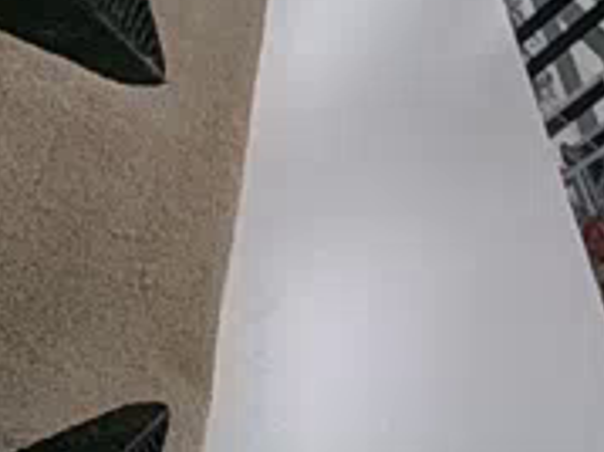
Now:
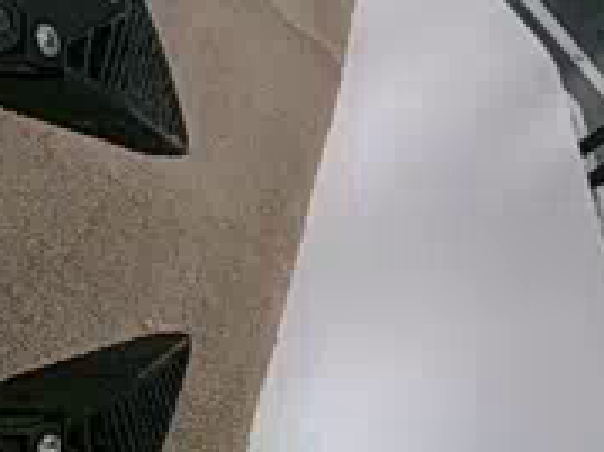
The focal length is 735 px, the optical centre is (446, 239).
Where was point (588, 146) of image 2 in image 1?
[534, 25]
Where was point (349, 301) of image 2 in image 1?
[303, 188]
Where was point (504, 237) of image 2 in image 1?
[442, 120]
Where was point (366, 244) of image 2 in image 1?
[313, 137]
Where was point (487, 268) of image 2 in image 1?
[428, 149]
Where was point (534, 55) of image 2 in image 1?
out of view
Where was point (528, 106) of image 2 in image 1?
out of view
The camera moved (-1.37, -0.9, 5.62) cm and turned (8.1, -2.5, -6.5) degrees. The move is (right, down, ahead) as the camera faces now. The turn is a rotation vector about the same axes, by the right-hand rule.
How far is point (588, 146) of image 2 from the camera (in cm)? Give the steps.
In image 1: (534, 25)
Lens distortion: small
With the camera's turn undone = (534, 25) rotated by (-8.1, 2.5, 6.5) degrees = (581, 145)
Parallax in x = 581 - 588 = -7 px, too small to triangulate
Estimated depth ≈ 232.6 cm
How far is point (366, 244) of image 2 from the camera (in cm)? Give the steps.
In image 1: (313, 137)
Lens distortion: small
With the camera's turn undone = (313, 137) rotated by (-8.1, 2.5, 6.5) degrees = (353, 229)
Parallax in y = 229 - 244 = -15 px
Pixels from centre = 229 - 239 = -10 px
Depth = (focal length · move down - pixels from centre · move ahead) / parallax = (735 · (-0.9) - (-10) · 5.62) / (-15) = (-661.5 - (-56.2)) / (-15) = -605.3 / (-15) = 40.4 cm
